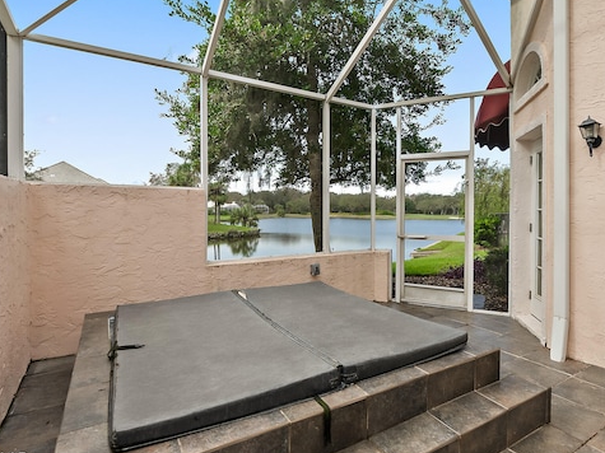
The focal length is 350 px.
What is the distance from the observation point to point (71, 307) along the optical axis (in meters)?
3.21

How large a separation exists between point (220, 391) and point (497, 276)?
3.87 meters

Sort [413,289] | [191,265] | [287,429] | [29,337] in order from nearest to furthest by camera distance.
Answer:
[287,429] → [29,337] → [191,265] → [413,289]

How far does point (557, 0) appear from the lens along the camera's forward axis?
272 centimetres

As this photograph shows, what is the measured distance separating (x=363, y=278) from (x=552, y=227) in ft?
7.72

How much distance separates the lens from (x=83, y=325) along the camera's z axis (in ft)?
9.92

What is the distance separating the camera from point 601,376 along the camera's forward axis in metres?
2.55

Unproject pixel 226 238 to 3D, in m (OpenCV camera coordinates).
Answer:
(-0.84, 0.13, 4.03)

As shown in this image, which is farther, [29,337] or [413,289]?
[413,289]

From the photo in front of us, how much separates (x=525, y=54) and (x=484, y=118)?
31.4 inches

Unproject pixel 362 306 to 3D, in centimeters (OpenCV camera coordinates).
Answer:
(52, 68, 298)

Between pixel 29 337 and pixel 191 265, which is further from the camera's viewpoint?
pixel 191 265

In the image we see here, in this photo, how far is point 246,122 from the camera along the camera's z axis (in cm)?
420

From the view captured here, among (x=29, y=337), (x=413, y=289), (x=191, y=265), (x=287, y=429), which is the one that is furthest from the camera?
(x=413, y=289)

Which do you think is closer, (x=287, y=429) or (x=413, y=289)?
(x=287, y=429)

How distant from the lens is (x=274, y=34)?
12.5 ft

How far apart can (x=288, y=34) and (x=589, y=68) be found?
2903 mm

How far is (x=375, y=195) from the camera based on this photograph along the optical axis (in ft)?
15.8

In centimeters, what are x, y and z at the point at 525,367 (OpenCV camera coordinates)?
(181, 114, 273)

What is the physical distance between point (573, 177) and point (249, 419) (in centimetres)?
308

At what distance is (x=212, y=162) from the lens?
3967 millimetres

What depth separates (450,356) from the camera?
212cm

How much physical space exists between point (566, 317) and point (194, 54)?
4457 mm
